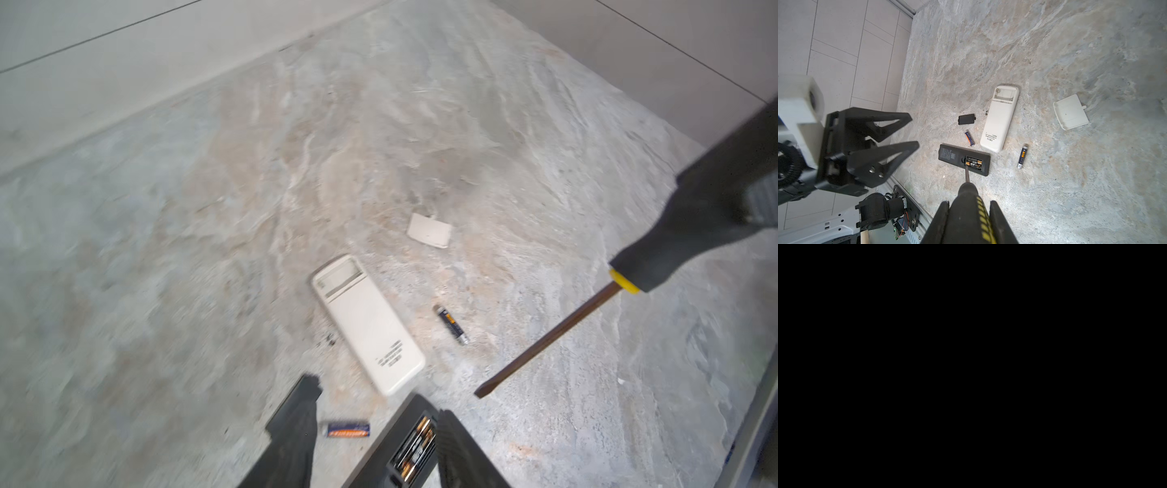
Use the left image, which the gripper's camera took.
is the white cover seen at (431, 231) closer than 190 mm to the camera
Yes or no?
no
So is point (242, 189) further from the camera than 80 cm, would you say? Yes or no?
no
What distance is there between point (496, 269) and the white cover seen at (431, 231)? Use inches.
~3.4 in
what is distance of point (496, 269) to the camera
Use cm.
~32.3 cm
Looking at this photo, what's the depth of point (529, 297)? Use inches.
~12.3 in
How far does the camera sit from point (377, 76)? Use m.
~0.441 m
